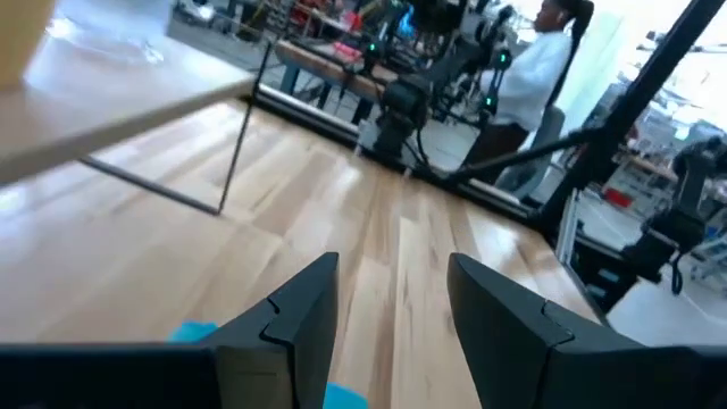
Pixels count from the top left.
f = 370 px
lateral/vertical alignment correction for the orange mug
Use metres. Shift it 0.154 meters to the left and 0.071 meters up.
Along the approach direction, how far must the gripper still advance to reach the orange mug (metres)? 0.069 meters along the approach axis.
